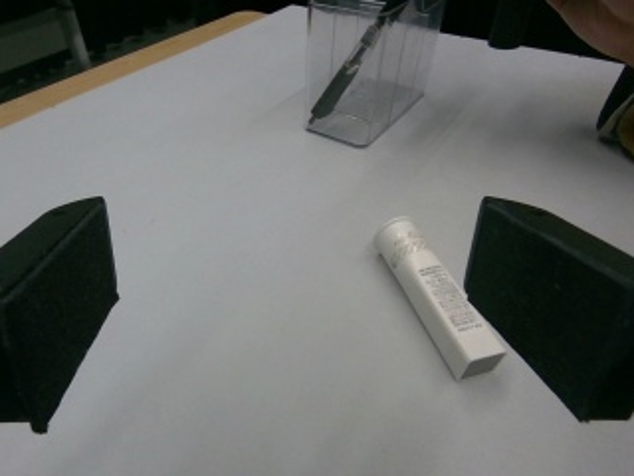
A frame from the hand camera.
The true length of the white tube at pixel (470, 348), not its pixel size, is 90 millimetres.
